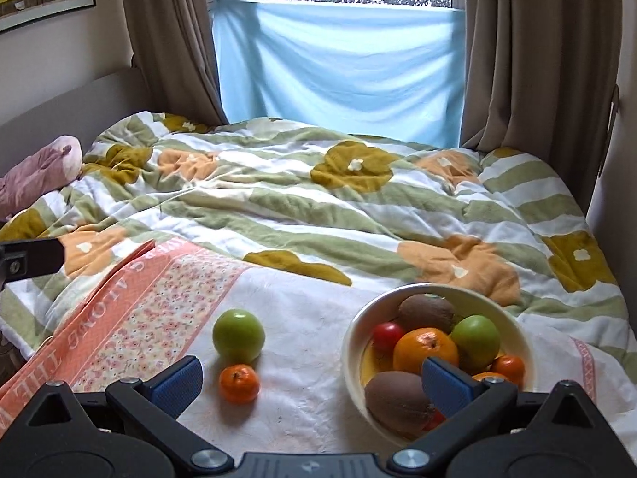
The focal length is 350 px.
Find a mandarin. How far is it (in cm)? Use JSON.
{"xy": [239, 384], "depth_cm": 29.5}
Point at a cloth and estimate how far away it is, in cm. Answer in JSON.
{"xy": [304, 294], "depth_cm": 41.6}
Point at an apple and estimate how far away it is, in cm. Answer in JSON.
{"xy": [237, 334], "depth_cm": 32.3}
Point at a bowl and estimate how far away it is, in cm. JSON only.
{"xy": [352, 338], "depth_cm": 32.4}
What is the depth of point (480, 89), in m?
0.97
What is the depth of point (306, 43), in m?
1.27
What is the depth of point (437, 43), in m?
1.09
